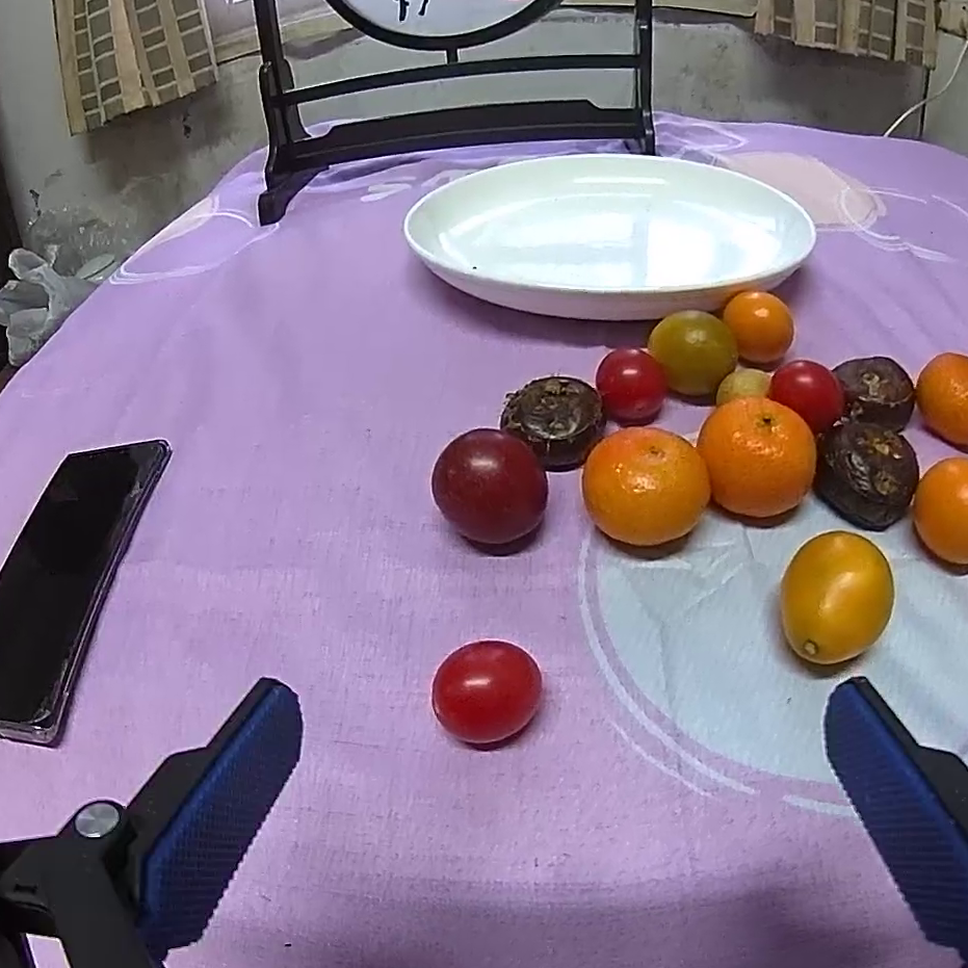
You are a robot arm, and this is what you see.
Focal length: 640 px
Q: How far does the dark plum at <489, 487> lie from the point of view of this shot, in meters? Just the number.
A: 0.21
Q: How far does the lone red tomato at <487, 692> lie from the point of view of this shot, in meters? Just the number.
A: 0.16
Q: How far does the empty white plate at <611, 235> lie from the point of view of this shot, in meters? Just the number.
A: 0.40
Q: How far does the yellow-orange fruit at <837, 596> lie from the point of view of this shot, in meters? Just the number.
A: 0.17
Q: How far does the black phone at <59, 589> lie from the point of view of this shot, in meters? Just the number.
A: 0.20
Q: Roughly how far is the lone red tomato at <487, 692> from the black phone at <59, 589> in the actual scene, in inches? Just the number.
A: 8
